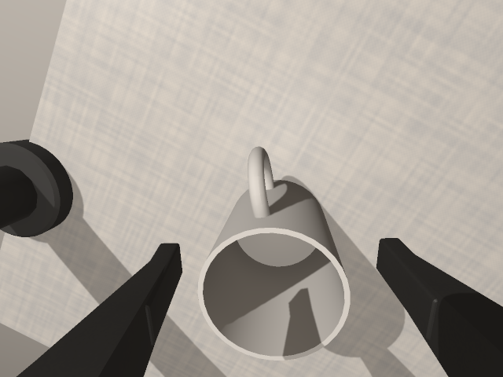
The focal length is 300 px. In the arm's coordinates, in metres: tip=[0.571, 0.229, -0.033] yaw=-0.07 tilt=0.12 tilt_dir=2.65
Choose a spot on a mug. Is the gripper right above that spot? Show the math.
Mug: at (274, 272)
Where the gripper would land: (280, 230)
Gap right in the image ≈ -0.006 m
Gap up in the image ≈ -0.081 m
Image right, in the arm's axes = (cos(yaw), sin(yaw)) = (cos(-0.07), sin(-0.07)) = (0.998, -0.070)
Image up, in the arm's axes = (-sin(yaw), cos(yaw)) = (0.070, 0.998)
Move = gap right × image right + gap up × image up = -0.006 × (0.998, -0.070) + (-0.081) × (0.070, 0.998) = (-0.012, -0.080) m
Goal = tip + move = (0.571, 0.229) + (-0.012, -0.080) = (0.559, 0.149) m
Distance to move = √((-0.012)² + (-0.080)²) = 0.081 m
Lined up (within 0.02 m)? 0.081 ≥ 0.02, so no
